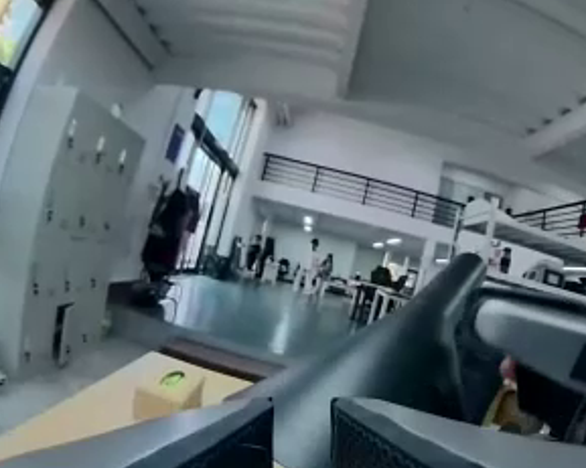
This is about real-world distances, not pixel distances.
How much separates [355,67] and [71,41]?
2192 millimetres

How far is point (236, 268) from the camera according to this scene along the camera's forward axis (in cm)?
478.9

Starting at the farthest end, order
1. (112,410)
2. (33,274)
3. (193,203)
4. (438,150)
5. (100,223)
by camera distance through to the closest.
(438,150)
(193,203)
(100,223)
(33,274)
(112,410)

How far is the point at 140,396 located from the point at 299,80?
2.664 meters

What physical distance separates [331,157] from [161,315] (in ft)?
10.638

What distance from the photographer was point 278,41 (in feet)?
7.545

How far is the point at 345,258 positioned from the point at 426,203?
1.533 m

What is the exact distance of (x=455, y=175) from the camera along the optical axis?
453.5cm

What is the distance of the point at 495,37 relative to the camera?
5.141 feet

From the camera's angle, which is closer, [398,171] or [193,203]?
[193,203]

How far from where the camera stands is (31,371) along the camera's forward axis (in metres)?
1.496

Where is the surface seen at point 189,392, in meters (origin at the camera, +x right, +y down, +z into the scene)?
(-0.236, 0.356, 0.623)

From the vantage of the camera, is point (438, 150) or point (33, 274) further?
point (438, 150)

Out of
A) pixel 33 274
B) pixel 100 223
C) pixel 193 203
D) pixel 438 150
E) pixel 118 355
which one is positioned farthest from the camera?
pixel 438 150

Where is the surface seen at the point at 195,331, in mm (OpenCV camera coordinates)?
(-903, 894, 2673)

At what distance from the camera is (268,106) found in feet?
15.536

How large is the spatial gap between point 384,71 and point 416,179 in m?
2.450

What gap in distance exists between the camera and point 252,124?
15.711ft

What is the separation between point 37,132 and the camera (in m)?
1.505

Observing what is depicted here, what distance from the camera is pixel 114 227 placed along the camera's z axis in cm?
220.9

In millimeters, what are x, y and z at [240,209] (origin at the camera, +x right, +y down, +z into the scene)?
(-835, -389, 4806)

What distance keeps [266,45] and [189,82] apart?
859 mm
